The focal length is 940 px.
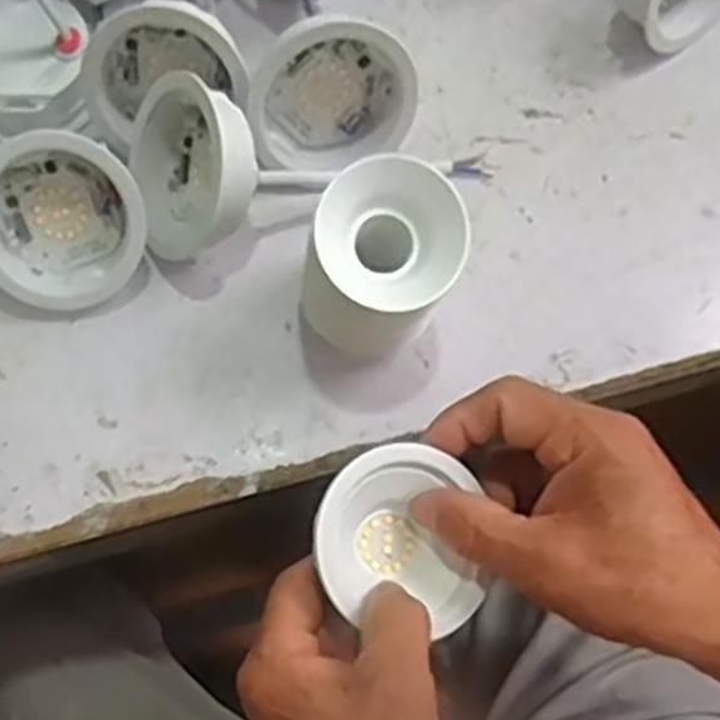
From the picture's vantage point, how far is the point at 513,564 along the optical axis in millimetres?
331

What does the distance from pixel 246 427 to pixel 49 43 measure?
0.641ft

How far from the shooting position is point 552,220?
453 millimetres

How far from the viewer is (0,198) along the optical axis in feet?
1.313

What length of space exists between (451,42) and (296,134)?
9.1 centimetres

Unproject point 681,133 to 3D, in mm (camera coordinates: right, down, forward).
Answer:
(143, -99, 476)

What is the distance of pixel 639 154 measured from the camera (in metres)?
0.470

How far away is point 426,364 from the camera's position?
16.62 inches

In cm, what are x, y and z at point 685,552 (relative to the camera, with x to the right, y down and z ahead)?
(10.8, 6.6, 32.4)

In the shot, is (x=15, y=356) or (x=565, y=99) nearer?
(x=15, y=356)

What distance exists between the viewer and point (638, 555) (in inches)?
12.65

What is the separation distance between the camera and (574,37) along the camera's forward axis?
489 millimetres

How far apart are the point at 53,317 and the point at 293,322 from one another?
10.6cm

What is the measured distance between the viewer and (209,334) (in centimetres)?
42.1

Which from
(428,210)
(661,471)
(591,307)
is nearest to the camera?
(661,471)

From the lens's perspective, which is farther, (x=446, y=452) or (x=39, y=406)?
(x=39, y=406)

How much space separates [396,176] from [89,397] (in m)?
0.158

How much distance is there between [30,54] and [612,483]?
31.2 cm

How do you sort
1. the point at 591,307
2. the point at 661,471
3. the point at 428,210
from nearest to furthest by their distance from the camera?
the point at 661,471 < the point at 428,210 < the point at 591,307

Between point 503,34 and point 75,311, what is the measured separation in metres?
0.241

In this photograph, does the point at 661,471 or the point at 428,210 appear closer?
the point at 661,471

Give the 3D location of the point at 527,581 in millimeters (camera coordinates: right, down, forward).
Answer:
(58, 79, 331)

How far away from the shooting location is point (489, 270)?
17.36 inches
